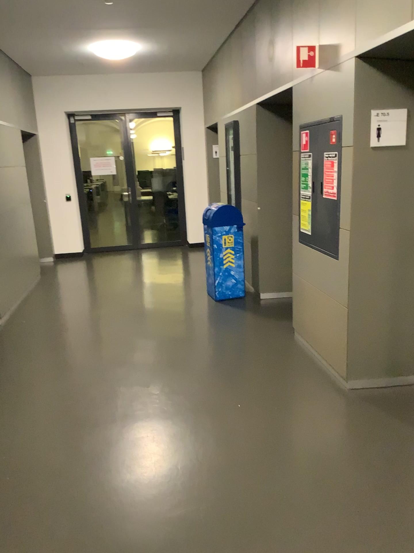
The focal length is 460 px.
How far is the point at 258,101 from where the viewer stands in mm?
4398

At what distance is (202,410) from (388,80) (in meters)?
2.28

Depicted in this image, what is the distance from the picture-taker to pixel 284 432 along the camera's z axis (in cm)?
265

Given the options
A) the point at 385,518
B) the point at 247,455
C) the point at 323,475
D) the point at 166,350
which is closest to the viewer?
the point at 385,518

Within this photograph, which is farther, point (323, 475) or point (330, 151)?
point (330, 151)

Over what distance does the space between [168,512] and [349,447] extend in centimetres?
104

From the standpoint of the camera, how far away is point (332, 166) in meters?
3.11

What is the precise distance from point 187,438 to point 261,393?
0.68 m

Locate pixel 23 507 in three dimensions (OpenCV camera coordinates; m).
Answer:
(-0.87, 1.12, 2.17)

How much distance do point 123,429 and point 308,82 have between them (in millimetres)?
2678

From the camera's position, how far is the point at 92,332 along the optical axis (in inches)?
171

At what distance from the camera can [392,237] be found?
2846mm

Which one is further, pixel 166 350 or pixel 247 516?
pixel 166 350

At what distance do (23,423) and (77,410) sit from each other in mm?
331

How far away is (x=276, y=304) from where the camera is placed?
4.97 m

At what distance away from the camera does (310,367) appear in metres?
3.46

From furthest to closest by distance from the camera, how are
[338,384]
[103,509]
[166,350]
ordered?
[166,350] > [338,384] > [103,509]

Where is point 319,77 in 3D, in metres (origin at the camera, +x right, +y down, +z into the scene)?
(0.77, -1.31, 3.11)

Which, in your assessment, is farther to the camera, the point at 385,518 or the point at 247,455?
the point at 247,455

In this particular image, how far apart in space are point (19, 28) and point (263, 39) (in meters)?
2.45

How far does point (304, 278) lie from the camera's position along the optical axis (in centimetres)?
375

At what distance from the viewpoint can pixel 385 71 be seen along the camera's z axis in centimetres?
262

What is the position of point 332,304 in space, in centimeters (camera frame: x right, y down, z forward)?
(88, 24, 319)
